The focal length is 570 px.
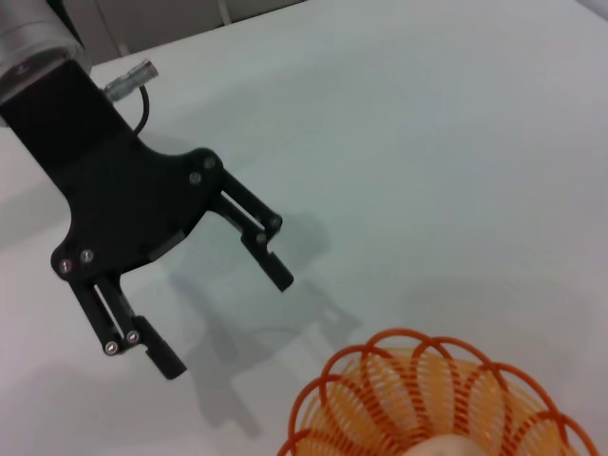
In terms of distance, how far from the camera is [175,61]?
2.063 ft

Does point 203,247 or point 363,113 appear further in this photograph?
point 363,113

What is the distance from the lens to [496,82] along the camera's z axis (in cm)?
52.1

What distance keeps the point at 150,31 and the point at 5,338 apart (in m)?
1.31

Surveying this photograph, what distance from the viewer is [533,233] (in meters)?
0.40

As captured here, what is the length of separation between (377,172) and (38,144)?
0.890 feet

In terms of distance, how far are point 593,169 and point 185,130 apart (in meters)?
0.35

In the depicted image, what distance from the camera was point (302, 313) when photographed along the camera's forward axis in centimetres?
37.8

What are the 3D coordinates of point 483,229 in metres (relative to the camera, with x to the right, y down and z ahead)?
(0.122, 0.000, 0.407)

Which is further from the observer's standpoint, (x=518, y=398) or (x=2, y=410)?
(x=2, y=410)

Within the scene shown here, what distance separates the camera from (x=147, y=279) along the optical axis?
419 millimetres

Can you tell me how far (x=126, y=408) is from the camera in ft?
1.15

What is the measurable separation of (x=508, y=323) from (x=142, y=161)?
0.771 feet

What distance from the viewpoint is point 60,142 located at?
255 millimetres

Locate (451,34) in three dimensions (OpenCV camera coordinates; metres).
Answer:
(0.143, -0.197, 0.586)

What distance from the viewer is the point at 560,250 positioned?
385 millimetres

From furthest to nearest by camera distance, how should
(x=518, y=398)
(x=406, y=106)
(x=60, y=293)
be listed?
(x=406, y=106) → (x=60, y=293) → (x=518, y=398)

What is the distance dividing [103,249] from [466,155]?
1.011ft

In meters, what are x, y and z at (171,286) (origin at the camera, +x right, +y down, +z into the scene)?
(-0.099, 0.040, 0.411)

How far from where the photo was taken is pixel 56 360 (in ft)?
1.25

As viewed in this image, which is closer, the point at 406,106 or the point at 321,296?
the point at 321,296

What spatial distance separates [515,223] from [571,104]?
147 millimetres

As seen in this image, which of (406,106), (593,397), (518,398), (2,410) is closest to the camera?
(518,398)
